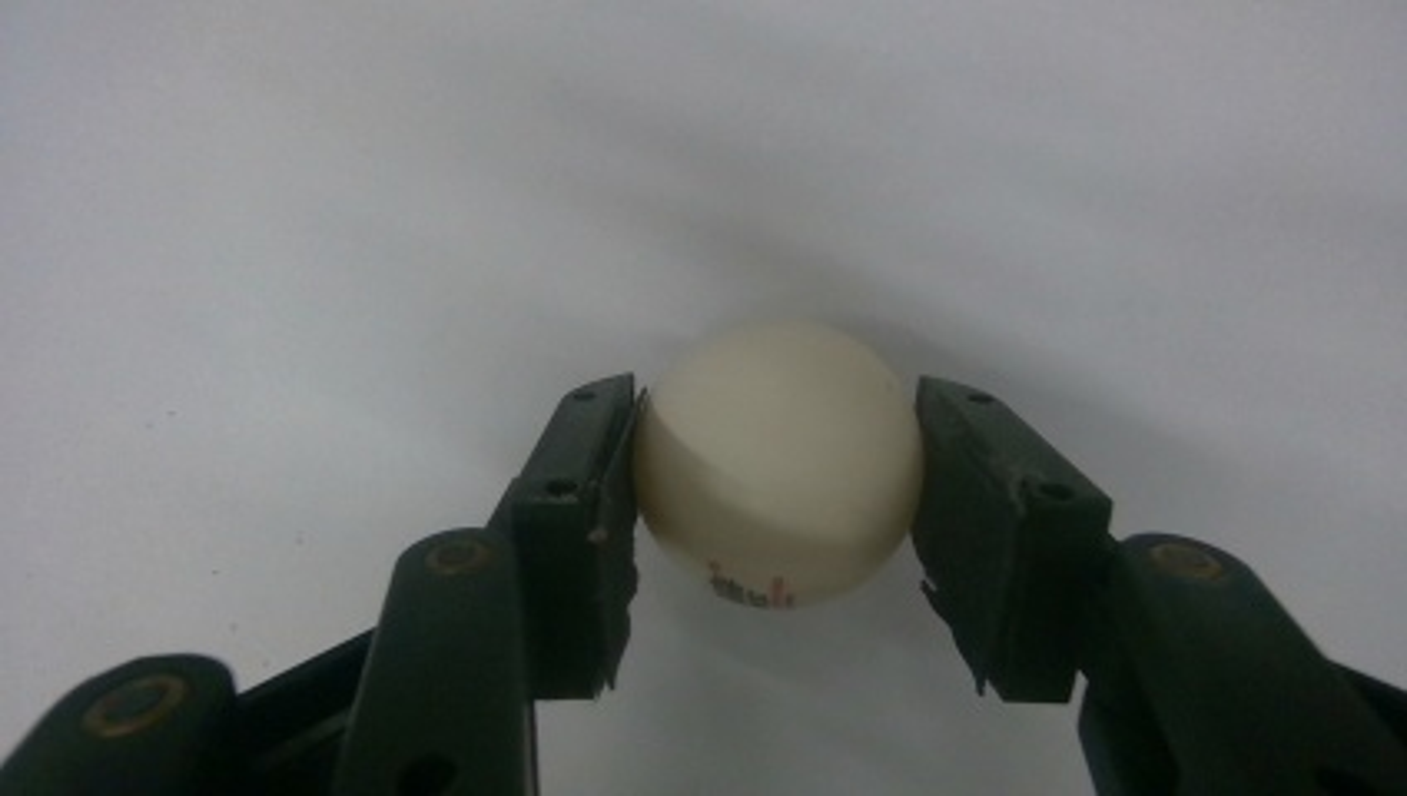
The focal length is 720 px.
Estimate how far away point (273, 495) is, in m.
0.13
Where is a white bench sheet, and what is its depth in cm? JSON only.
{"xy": [336, 200], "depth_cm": 14.0}
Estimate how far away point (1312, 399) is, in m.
0.14
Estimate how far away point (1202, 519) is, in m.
0.14
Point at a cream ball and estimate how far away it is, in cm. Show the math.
Pixel: (781, 459)
Endpoints: (638, 464), (920, 464)
Apparent span = 920 − 638 = 282 px
True span ≈ 3.6 cm
Depth = focal length × true span ÷ apparent span = 720 × 3.6 ÷ 282 = 9.2 cm
